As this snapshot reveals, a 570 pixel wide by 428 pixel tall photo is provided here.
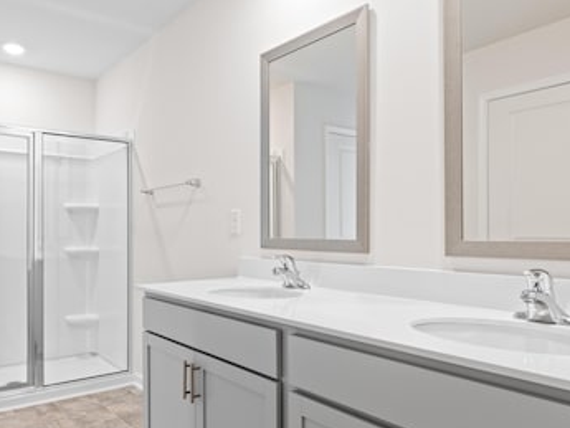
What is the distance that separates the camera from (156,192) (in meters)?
3.04

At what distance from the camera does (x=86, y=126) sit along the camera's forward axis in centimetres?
396

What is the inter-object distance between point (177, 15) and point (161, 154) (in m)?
0.84

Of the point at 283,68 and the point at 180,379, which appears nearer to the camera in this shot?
the point at 180,379

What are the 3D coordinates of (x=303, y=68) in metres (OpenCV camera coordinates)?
(0.06, -0.61, 2.05)

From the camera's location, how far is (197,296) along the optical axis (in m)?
1.63

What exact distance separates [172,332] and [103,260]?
6.27ft

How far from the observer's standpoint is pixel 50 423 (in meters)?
2.50

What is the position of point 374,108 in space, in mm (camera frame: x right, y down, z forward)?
(308, -376, 1772)

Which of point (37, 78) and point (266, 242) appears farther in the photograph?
point (37, 78)

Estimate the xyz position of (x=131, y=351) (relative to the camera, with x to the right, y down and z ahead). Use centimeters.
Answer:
(-109, 97, 323)

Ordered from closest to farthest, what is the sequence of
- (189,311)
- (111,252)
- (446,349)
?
1. (446,349)
2. (189,311)
3. (111,252)

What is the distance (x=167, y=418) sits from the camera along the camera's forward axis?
5.64 feet

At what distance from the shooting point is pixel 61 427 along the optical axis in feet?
8.05

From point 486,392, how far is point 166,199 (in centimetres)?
238

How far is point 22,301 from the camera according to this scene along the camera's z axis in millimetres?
3041

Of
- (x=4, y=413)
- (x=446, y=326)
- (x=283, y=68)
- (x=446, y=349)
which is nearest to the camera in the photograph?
(x=446, y=349)

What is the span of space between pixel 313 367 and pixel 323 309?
214mm

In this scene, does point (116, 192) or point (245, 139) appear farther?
point (116, 192)

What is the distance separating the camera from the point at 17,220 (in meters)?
3.00

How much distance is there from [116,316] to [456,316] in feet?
8.57

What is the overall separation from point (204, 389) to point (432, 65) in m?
1.29

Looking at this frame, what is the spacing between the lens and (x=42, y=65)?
362cm
